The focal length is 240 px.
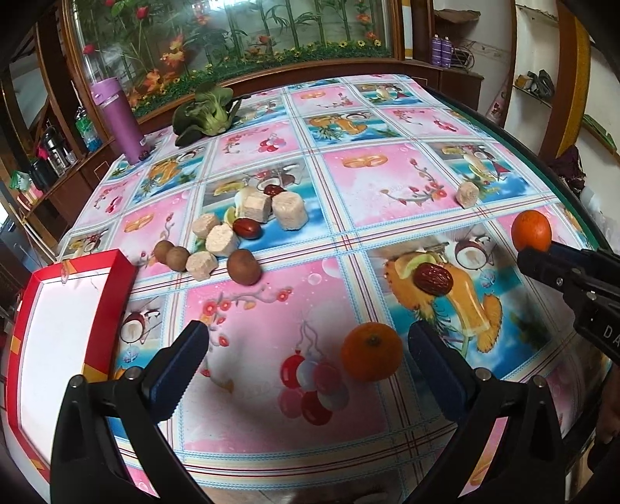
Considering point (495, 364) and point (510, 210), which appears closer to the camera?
point (495, 364)

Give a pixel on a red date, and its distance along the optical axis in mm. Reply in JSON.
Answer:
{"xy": [433, 277], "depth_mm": 137}

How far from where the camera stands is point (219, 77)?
94.1 cm

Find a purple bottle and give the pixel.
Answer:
(118, 118)

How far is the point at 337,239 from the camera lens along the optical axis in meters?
0.19

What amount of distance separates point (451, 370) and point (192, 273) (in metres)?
0.18

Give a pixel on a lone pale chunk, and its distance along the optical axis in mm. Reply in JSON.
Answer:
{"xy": [468, 195], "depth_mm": 177}

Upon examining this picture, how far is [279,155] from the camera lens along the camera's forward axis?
0.922 feet

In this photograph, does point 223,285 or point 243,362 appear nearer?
point 243,362

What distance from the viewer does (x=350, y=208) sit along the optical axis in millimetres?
207

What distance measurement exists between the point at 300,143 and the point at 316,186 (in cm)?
10.3

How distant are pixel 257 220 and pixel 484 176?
26.5cm

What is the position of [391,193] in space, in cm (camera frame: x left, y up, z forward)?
(-8.1, 6.0, 21.4)

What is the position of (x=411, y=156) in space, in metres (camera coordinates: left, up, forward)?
(-0.125, 0.118, 0.249)

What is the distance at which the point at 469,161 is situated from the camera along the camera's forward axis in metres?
0.24

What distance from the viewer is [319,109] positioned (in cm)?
38.1

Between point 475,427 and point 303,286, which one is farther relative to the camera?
point 303,286

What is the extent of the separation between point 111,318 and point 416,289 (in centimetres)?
24.2

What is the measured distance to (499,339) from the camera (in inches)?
4.49

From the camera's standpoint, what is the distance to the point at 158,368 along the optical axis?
67 mm

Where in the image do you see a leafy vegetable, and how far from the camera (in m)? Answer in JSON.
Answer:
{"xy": [207, 113], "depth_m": 0.329}
